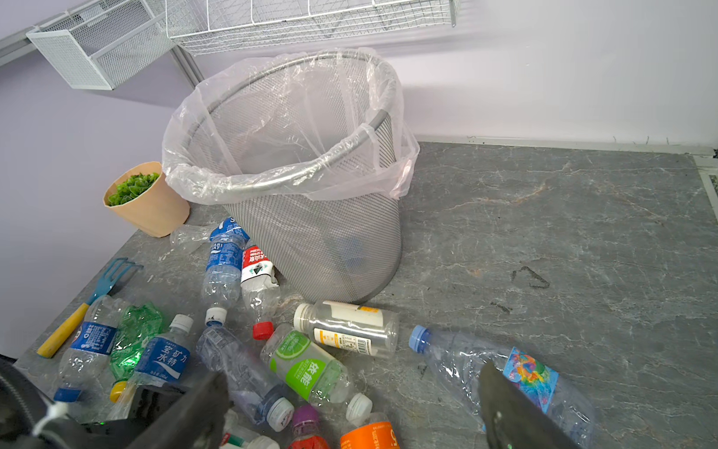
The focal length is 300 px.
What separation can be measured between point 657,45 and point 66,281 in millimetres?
1203

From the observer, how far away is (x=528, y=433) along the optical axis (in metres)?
0.070

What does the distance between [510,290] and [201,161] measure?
0.454 metres

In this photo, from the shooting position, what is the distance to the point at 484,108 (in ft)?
2.104

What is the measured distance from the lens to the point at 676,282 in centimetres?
40.3

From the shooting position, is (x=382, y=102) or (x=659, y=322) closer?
(x=382, y=102)

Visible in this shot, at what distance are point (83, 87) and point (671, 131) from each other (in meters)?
1.134

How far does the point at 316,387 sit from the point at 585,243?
0.440 metres

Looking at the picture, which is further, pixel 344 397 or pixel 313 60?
pixel 313 60

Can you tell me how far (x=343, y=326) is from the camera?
16.08 inches

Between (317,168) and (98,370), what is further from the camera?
(98,370)

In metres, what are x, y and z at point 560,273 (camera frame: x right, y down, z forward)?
(0.295, 0.067, 0.443)

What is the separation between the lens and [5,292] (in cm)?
57.4

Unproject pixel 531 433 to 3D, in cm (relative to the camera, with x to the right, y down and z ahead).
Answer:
(3.9, 4.5, 7.0)

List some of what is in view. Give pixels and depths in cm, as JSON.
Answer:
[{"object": "crushed blue-capped bottle", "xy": [452, 358], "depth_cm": 36.2}, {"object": "bin", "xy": [328, 238], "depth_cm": 34.9}]

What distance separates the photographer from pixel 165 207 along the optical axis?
654 millimetres

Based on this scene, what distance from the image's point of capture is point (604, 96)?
0.548 meters

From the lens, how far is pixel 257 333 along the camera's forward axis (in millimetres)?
460
